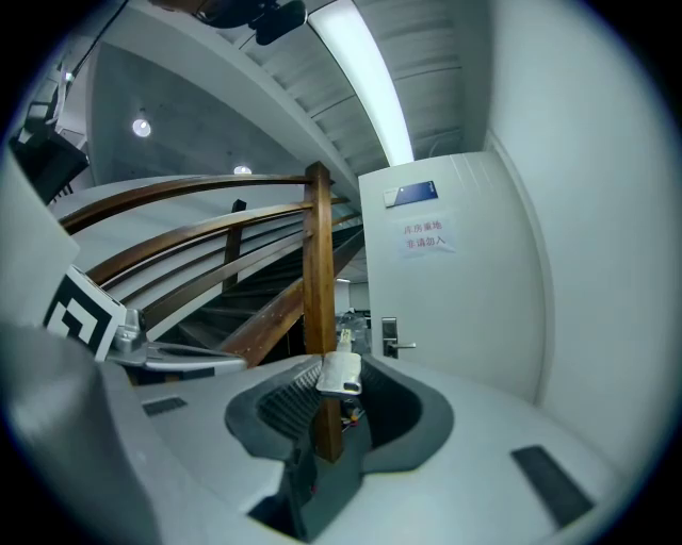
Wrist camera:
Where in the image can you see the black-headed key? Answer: not in this picture
